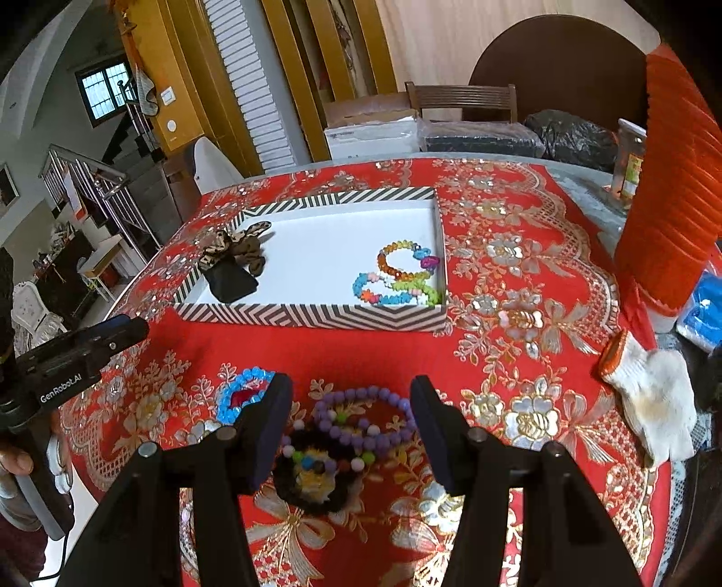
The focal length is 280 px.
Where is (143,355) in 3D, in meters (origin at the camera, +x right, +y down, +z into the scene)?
(-0.292, 0.066, 0.310)

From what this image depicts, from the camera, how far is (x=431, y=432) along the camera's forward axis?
3.41 inches

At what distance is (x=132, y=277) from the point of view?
7.567 ft

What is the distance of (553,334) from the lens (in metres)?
0.204

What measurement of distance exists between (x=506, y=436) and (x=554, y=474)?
5.29 inches

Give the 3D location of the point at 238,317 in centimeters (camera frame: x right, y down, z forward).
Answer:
(-12.0, 0.9, 28.7)

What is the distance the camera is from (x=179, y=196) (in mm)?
1184

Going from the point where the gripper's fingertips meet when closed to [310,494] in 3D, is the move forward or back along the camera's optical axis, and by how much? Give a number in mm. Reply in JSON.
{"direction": "forward", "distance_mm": 38}

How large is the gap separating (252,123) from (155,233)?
1.614m

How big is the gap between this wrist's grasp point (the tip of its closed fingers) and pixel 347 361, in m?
0.113

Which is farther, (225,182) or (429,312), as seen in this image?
(225,182)

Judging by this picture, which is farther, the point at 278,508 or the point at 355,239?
the point at 355,239

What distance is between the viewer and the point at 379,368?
0.230 m

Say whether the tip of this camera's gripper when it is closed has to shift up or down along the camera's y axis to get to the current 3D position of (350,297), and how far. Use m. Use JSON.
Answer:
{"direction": "up", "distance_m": 0.049}

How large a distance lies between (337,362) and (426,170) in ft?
1.429

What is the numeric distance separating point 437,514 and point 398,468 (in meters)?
0.046

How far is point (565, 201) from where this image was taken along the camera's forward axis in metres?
0.332

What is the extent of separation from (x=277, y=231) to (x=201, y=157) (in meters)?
0.978

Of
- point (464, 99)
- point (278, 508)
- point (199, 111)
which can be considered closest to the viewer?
point (278, 508)

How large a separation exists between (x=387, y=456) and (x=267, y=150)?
1.335 m

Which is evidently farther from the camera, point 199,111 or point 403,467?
point 199,111

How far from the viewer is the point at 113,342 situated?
0.476 feet

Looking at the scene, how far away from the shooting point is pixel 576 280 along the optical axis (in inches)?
9.20

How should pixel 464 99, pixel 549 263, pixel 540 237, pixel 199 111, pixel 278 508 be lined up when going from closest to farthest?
pixel 278 508 → pixel 549 263 → pixel 540 237 → pixel 464 99 → pixel 199 111

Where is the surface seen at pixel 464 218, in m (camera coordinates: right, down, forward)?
(0.163, -0.127, 0.350)

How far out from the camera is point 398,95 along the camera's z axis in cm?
77.1

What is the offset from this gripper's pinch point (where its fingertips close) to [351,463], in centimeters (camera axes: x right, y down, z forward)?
(0.1, 6.8, 3.7)
